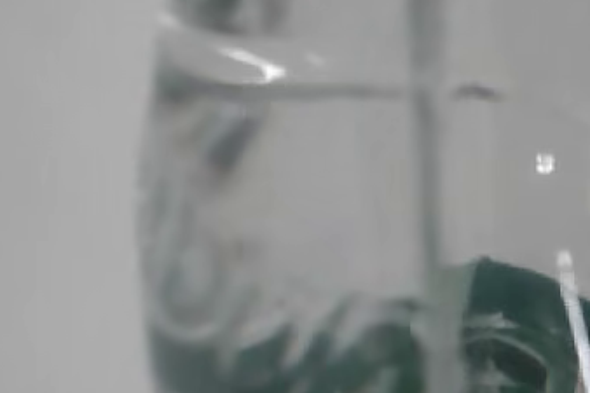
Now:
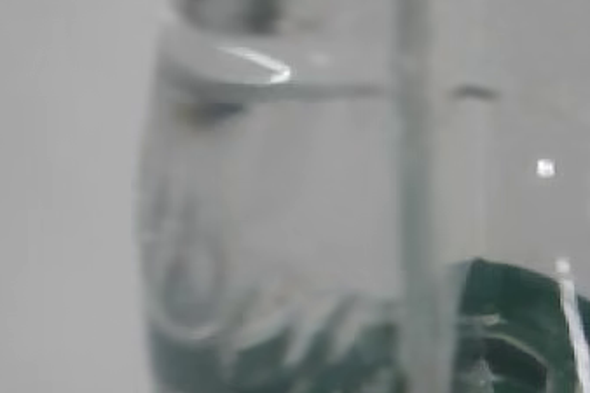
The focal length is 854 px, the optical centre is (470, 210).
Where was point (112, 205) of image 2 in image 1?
[123, 213]
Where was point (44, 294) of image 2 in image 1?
[57, 303]
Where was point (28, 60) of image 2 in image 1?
[37, 71]
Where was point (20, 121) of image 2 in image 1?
[29, 132]
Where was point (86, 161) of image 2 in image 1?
[96, 170]
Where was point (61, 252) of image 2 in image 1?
[74, 261]
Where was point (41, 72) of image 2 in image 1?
[49, 83]
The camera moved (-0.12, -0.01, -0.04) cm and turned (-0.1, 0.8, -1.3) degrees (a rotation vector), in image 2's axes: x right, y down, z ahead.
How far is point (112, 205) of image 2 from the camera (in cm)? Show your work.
In image 1: (123, 213)
Lens distortion: small
With the camera's turn undone = (123, 213) rotated by (0.1, -0.8, 1.3) degrees = (109, 203)
Disparity in x = 109 − 112 = -3 px, too small to triangulate
Depth by eye ≈ 36.1 cm
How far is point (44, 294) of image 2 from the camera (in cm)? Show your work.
In image 1: (57, 303)
Lens distortion: small
With the camera's turn undone = (57, 303) rotated by (0.1, -0.8, 1.3) degrees = (40, 293)
Disparity in x = 40 − 44 = -4 px, too small to triangulate
Depth by eye ≈ 35.6 cm
